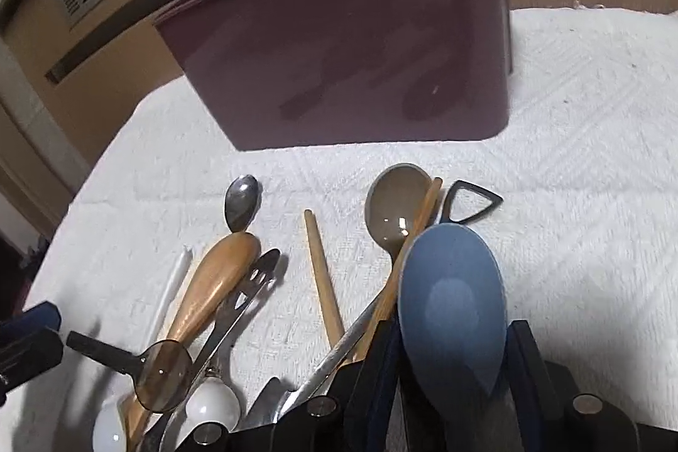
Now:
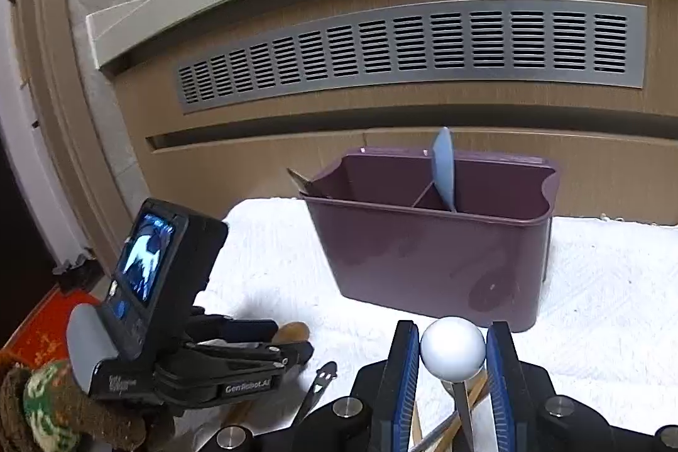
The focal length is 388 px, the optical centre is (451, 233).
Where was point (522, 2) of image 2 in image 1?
out of view
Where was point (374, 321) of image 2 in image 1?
[274, 168]
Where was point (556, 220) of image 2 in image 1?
[514, 11]
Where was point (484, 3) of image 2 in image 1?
out of view
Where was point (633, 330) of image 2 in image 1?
[657, 122]
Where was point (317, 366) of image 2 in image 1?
[202, 249]
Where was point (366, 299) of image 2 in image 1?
[266, 145]
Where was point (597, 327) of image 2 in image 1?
[604, 119]
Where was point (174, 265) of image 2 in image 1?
moved
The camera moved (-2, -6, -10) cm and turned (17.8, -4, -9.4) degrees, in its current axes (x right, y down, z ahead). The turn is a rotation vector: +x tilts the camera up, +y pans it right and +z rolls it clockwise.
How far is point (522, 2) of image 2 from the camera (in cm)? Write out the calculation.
In image 1: out of view, so can't triangulate
Depth ≈ 29.7 cm
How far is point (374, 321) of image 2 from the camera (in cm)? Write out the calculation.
In image 1: (274, 168)
Lens distortion: too large to triangulate
Depth ≈ 31.2 cm
